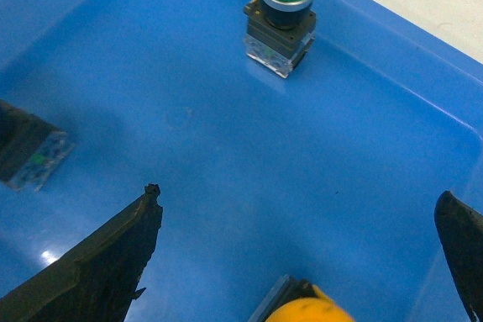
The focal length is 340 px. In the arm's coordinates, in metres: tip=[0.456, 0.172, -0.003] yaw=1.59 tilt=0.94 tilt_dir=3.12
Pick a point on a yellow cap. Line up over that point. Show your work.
Yellow cap: at (304, 309)
Spot straight below the gripper: (274, 238)
Offset right in the picture ≈ 0.008 m
Offset up in the picture ≈ -0.031 m
Picture right, in the arm's axes = (cos(yaw), sin(yaw)) = (cos(1.59), sin(1.59)) = (-0.019, 1.000)
Picture up, in the arm's axes = (-sin(yaw), cos(yaw)) = (-1.000, -0.019)
Move = offset right * picture right + offset up * picture up = 0.008 * (-0.019, 1.000) + (-0.031) * (-1.000, -0.019) = (0.031, 0.009) m
Goal = tip + move = (0.456, 0.172) + (0.031, 0.009) = (0.487, 0.181) m
Length of the move = sqrt(0.031^2 + 0.009^2) = 0.032 m
Lined up already (within 0.02 m)? 0.032 >= 0.02, so no
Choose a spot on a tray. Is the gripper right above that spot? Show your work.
Tray: at (311, 175)
Spot straight below the gripper: (274, 238)
Offset right in the picture ≈ 0.022 m
Offset up in the picture ≈ 0.037 m
Picture right, in the arm's axes = (cos(yaw), sin(yaw)) = (cos(1.59), sin(1.59)) = (-0.019, 1.000)
Picture up, in the arm's axes = (-sin(yaw), cos(yaw)) = (-1.000, -0.019)
Move = offset right * picture right + offset up * picture up = 0.022 * (-0.019, 1.000) + 0.037 * (-1.000, -0.019) = (-0.037, 0.021) m
Goal = tip + move = (0.456, 0.172) + (-0.037, 0.021) = (0.419, 0.193) m
Length of the move = sqrt((-0.037)^2 + 0.021^2) = 0.043 m
Lined up (within 0.02 m)? 0.043 >= 0.02, so no
